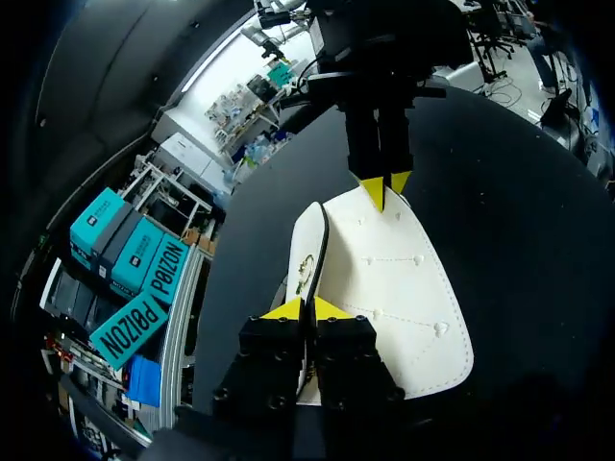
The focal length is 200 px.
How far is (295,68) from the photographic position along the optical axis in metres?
3.411

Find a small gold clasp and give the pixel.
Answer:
(306, 261)

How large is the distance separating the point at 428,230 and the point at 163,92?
589.7cm

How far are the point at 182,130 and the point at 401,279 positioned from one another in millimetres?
5411

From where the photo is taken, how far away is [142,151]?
3.465 meters

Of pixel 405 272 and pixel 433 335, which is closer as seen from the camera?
pixel 433 335

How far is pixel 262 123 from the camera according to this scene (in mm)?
4229

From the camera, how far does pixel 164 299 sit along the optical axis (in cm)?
66.3

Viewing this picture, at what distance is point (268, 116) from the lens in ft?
13.586

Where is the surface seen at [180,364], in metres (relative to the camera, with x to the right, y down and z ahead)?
(-0.464, 0.497, 0.510)

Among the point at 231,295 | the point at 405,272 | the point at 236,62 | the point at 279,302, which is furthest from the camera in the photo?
the point at 236,62

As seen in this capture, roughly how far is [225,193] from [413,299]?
3.816 meters

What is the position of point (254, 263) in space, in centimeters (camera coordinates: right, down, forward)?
(-9.6, 6.3, 35.8)

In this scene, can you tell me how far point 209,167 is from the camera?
4061 mm

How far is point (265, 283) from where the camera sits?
0.300m

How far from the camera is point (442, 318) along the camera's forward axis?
0.276 ft

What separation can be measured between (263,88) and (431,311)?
492.0 centimetres
